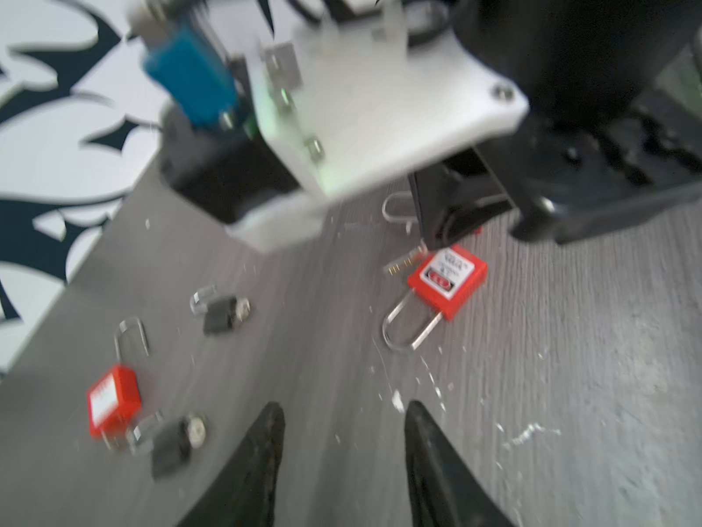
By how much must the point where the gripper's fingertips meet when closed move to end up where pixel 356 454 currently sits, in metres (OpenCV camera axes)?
(0.008, 0.074, 0.110)

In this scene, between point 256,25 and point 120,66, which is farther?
point 256,25

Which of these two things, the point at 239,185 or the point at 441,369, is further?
the point at 441,369

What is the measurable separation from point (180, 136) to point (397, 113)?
6.0 centimetres

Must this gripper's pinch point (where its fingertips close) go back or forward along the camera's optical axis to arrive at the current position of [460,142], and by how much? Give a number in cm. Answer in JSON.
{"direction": "back", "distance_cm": 2.0}

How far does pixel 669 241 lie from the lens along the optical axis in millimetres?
201

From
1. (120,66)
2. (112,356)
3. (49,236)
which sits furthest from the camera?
(120,66)

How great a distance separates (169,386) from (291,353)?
13.3 cm

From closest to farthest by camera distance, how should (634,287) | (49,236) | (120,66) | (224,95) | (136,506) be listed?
(224,95)
(634,287)
(136,506)
(49,236)
(120,66)

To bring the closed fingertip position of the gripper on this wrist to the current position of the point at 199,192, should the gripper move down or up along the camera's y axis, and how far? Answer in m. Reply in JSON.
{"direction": "up", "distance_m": 0.065}

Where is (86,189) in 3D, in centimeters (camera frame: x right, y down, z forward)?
(-43.7, -11.5, 46.5)

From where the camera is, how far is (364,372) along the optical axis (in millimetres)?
229

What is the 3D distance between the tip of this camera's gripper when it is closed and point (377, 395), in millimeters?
132

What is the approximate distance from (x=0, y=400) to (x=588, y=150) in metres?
0.61

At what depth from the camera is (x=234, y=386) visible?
0.852ft

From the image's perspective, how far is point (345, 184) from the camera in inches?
3.29

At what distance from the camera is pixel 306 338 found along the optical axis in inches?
10.12

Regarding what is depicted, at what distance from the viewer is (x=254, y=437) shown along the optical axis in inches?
3.04

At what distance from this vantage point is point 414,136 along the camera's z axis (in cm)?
7.8

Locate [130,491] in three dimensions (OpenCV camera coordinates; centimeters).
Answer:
(-18.7, 17.9, 24.9)

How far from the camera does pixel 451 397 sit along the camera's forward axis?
203 mm

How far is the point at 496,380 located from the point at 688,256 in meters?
0.14

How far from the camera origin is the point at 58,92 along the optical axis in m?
0.42

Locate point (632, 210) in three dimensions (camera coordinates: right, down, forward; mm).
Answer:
(68, -12, 73)

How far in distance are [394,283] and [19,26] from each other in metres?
0.61

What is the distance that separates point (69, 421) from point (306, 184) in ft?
1.32

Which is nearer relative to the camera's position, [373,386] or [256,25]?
[373,386]
